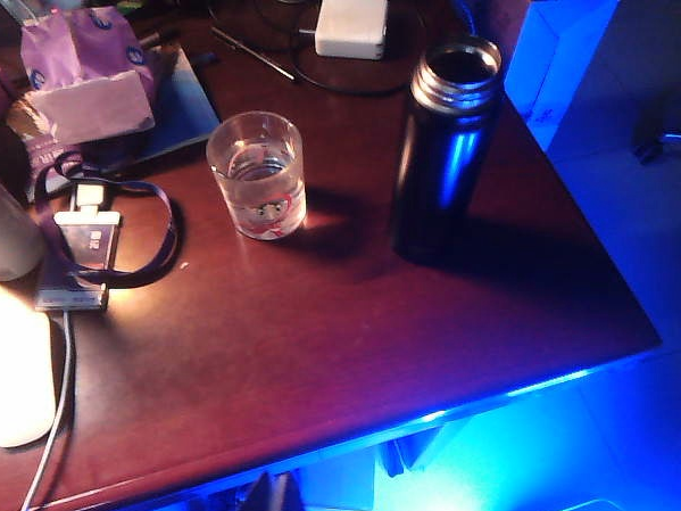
L/R offset to the cup located at (255, 148):
Left 57 millimetres
depth reading for the cup located at (255, 148):
453 millimetres
